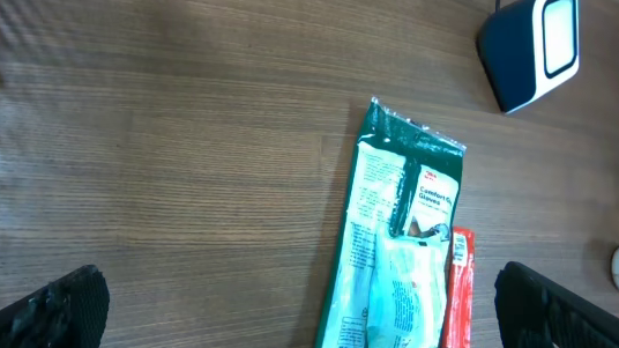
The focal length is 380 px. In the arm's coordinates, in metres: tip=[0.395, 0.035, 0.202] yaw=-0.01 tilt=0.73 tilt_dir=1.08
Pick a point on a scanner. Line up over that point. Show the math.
Scanner: pixel (532, 47)
Going straight down, the gripper lands at: (194, 242)
Offset right in the picture ~ 0.327 m
Offset up in the picture ~ 0.198 m
Picture right, in the arm's axes = (cos(yaw), sin(yaw)) = (cos(-0.01), sin(-0.01)) = (1.000, -0.010)
Picture up, in the arm's axes = (-sin(yaw), cos(yaw)) = (0.010, 1.000)
Move = offset right * picture right + offset up * picture up = 0.327 * (1.000, -0.010) + 0.198 * (0.010, 1.000) = (0.329, 0.195) m
Goal = tip + move = (0.395, 0.035) + (0.329, 0.195) = (0.724, 0.230) m
Distance to move = sqrt(0.329**2 + 0.195**2) = 0.382 m
Lined up already (within 0.02 m)? 0.382 >= 0.02, so no
